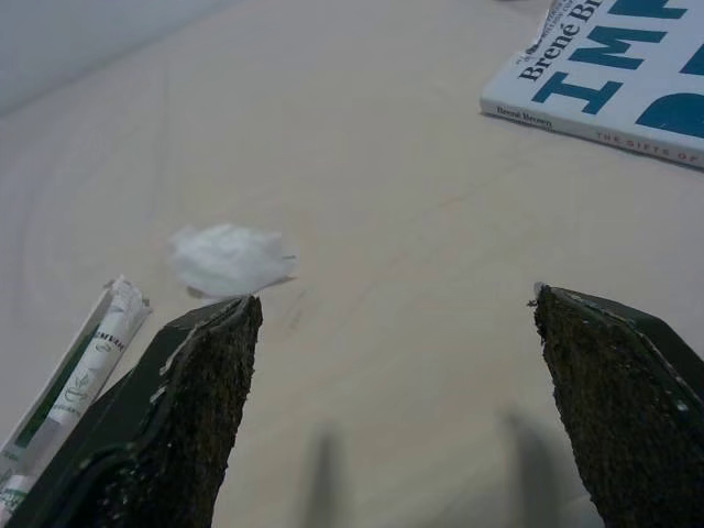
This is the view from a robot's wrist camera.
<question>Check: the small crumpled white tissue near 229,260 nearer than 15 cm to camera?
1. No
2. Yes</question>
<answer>1</answer>
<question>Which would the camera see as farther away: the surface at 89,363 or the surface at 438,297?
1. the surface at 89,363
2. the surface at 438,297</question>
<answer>1</answer>
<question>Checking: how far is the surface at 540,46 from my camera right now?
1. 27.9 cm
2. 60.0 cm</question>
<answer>1</answer>
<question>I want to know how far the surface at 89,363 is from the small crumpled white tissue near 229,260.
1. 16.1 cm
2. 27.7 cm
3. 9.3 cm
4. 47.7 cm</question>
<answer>3</answer>
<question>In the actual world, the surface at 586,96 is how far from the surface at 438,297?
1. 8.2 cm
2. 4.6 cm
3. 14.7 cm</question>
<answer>3</answer>
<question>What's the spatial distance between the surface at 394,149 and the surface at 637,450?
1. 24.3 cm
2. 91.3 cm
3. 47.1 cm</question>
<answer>1</answer>
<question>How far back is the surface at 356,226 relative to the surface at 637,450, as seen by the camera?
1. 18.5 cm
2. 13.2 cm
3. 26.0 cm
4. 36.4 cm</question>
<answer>1</answer>
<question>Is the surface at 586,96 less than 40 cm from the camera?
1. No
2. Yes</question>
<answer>2</answer>
